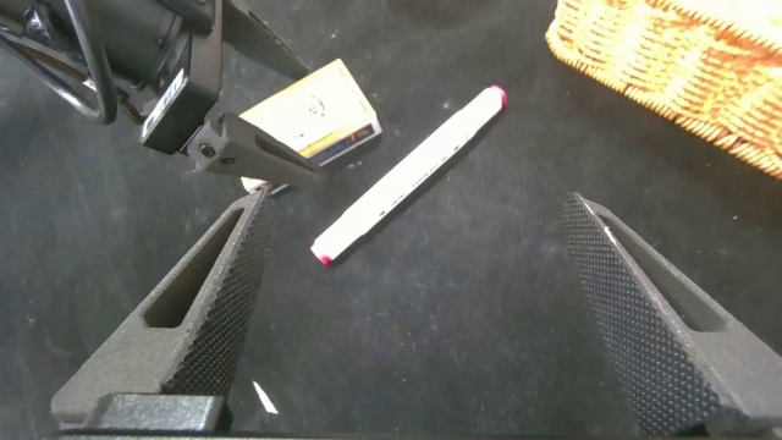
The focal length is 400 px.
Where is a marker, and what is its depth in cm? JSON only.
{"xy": [460, 128], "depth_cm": 23.8}
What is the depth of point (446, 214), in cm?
23.0
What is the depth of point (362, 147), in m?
0.263
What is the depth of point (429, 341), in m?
0.205
